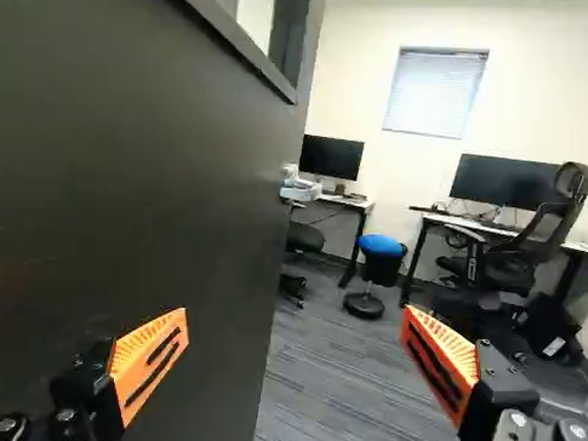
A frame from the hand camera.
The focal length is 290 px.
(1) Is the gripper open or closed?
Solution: The gripper is open.
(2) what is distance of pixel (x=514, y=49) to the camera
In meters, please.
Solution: 2.44
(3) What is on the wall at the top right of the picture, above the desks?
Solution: A window with blinds
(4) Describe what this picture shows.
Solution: A gripper with orange fingers is next to a dark panel, looking into an office with desks, monitors, chairs and a blue-topped stool on a grey striped floor.
